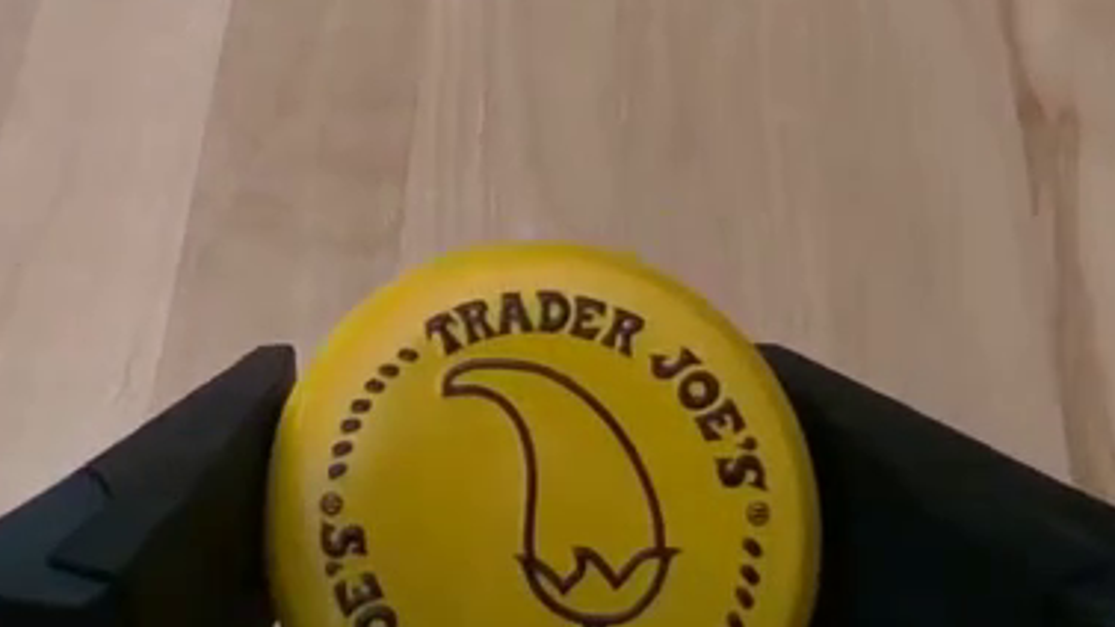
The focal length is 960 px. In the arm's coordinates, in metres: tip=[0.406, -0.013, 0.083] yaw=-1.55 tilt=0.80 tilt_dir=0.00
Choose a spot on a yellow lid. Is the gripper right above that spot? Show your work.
Yellow lid: pixel (545, 524)
Going straight down, the gripper lands at: (519, 405)
Gap right in the image ≈ 0.000 m
Gap up in the image ≈ -0.017 m
Image right, in the arm's axes = (cos(yaw), sin(yaw)) = (cos(-1.55), sin(-1.55)) = (0.021, -1.000)
Image up, in the arm's axes = (-sin(yaw), cos(yaw)) = (1.000, 0.021)
Move = gap right × image right + gap up × image up = 0.000 × (0.021, -1.000) + (-0.017) × (1.000, 0.021) = (-0.017, 0.000) m
Target = tip + move = (0.406, -0.013) + (-0.017, 0.000) = (0.389, -0.013) m
Length of the move = √((-0.017)² + 0.000²) = 0.017 m
Lined up (within 0.02 m)? 0.017 < 0.02, so yes
